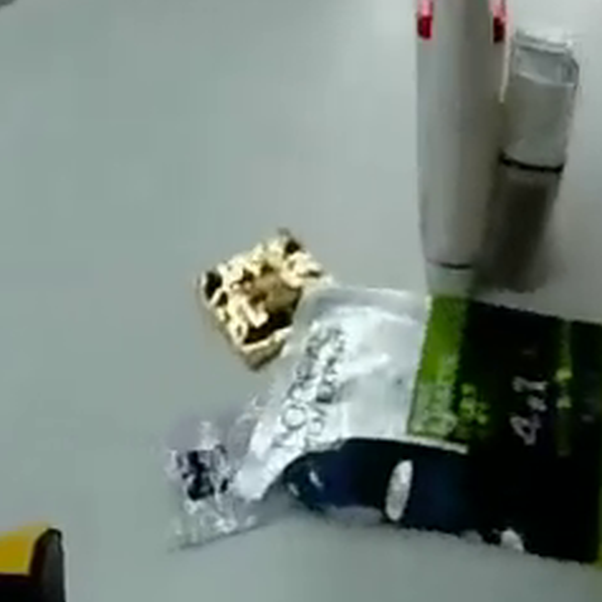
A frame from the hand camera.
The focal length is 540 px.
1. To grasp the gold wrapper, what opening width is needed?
6.4cm
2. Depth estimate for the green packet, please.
22.9cm
